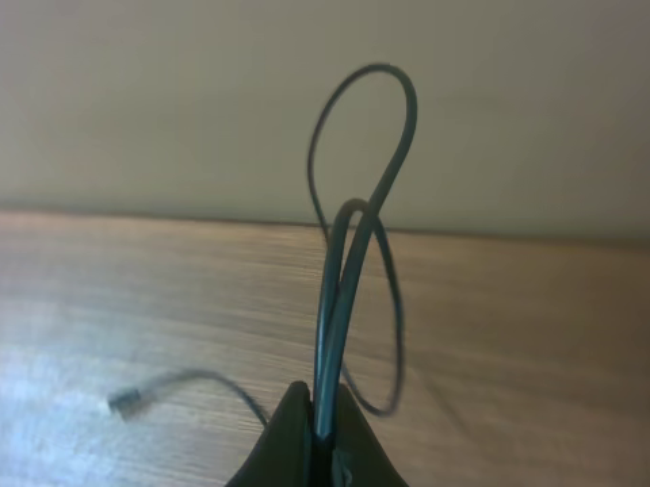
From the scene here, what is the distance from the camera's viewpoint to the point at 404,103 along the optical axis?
28.6cm

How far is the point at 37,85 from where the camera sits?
320mm

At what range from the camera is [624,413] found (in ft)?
0.981

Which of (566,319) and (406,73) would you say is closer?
(406,73)

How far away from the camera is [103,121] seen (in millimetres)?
342

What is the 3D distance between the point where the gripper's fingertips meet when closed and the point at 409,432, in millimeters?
237

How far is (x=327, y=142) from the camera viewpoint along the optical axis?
1.071 ft

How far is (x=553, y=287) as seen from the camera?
35.3 centimetres

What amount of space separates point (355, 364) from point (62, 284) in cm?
27.0

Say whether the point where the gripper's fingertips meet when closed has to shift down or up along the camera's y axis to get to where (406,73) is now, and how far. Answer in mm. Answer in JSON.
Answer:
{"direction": "up", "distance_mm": 138}

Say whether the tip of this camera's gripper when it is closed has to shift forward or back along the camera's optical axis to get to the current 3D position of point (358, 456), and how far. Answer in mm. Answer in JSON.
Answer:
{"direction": "back", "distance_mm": 33}

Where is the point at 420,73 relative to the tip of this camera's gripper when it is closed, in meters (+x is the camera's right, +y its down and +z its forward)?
(0.059, -0.138, 0.171)

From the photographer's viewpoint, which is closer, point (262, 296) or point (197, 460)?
point (197, 460)

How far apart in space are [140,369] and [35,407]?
0.082m

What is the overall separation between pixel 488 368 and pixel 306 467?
0.290 metres

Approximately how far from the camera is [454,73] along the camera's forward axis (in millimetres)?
262

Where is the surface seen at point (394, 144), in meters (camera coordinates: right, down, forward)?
(0.050, -0.072, 0.318)

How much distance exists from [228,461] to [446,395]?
0.160 metres

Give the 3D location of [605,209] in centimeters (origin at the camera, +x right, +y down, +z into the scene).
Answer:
(22.0, -2.7, 34.3)

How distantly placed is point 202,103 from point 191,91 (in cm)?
1.1

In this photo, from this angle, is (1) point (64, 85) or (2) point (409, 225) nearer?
(1) point (64, 85)

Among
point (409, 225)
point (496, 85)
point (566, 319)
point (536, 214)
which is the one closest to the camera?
point (496, 85)

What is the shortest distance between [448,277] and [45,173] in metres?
0.385

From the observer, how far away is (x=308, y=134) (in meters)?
0.322

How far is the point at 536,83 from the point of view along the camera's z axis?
0.259m

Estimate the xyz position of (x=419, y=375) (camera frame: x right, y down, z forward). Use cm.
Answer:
(6.9, 9.7, 32.4)

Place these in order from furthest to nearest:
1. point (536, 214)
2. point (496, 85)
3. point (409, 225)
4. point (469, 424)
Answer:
point (409, 225)
point (536, 214)
point (469, 424)
point (496, 85)
